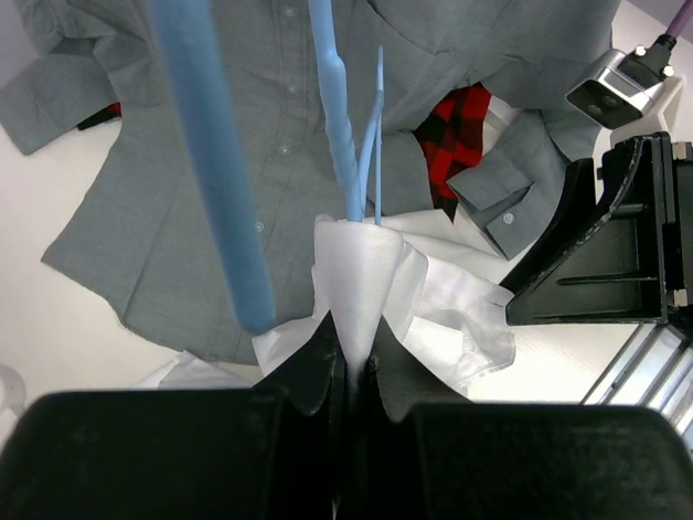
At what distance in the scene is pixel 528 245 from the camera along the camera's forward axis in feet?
1.573

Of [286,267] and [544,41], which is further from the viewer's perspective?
[286,267]

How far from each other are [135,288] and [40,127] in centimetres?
24.1

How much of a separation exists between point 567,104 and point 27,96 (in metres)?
0.625

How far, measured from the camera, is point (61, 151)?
0.508 meters

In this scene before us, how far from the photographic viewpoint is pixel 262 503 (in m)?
0.031

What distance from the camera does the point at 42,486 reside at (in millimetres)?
31

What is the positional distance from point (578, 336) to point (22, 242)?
61.3cm

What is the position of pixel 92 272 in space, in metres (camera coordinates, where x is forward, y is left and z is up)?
(0.463, 0.273, -0.013)

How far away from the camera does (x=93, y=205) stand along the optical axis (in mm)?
487

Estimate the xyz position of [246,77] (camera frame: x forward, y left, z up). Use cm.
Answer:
(45.3, 10.5, 19.2)

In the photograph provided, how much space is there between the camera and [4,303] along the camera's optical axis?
454 millimetres

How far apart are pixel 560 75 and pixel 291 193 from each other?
289 millimetres

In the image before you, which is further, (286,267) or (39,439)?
(286,267)

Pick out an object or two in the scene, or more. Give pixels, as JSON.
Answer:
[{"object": "hanger", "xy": [352, 160]}]

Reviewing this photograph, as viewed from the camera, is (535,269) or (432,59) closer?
(535,269)

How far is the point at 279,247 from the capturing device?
1.507 feet

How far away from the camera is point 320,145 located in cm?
48.5
